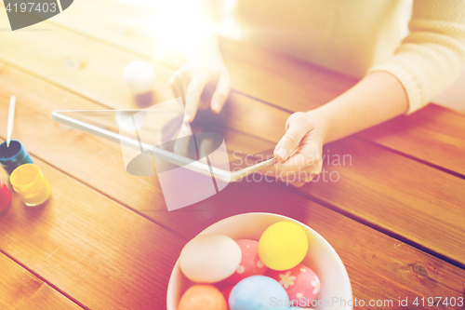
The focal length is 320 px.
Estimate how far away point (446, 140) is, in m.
0.414
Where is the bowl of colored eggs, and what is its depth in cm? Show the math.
Position in the image: (259, 267)
Opposite edges: (174, 267), (345, 269)
Apparent size = sqrt((345 - 174)^2 + (269 - 267)^2) = 171 px
Actual size ≈ 15.0 cm
Depth = focal length * actual size / apparent size = 320 * 15.0 / 171 = 28.1 cm
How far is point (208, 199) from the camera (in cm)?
36.8
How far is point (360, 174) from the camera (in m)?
0.386
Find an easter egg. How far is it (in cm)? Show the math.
Position in the image: (209, 258)
Opposite edges: (179, 264), (240, 251)
Apparent size = sqrt((240 - 179)^2 + (264 - 251)^2) = 62 px
Actual size ≈ 5.3 cm
Depth = focal length * actual size / apparent size = 320 * 5.3 / 62 = 27.4 cm
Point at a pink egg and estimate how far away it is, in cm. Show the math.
Position in the image: (298, 282)
Opposite edges: (269, 271), (319, 290)
Apparent size = sqrt((319 - 269)^2 + (290 - 271)^2) = 53 px
Actual size ≈ 4.7 cm
Depth = focal length * actual size / apparent size = 320 * 4.7 / 53 = 28.4 cm
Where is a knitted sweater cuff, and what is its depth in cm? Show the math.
Position in the image: (405, 83)
Opposite edges: (385, 62), (425, 104)
Apparent size = sqrt((425 - 385)^2 + (104 - 62)^2) = 58 px
Actual size ≈ 7.5 cm
Depth = focal length * actual size / apparent size = 320 * 7.5 / 58 = 41.4 cm
